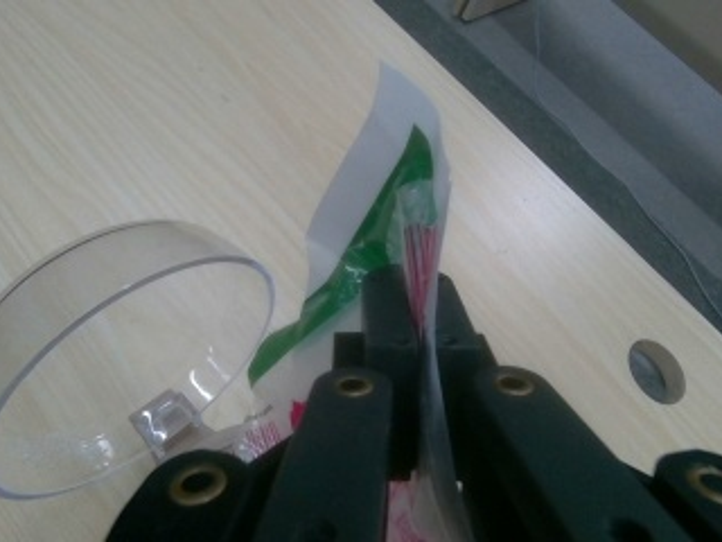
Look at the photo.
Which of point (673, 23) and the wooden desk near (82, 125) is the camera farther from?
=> Point (673, 23).
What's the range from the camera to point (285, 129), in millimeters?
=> 363 millimeters.
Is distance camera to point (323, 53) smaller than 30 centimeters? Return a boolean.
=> False
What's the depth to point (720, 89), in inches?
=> 50 inches.
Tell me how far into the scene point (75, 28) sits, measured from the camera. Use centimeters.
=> 35 centimeters.
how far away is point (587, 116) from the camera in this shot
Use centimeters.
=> 157 centimeters.
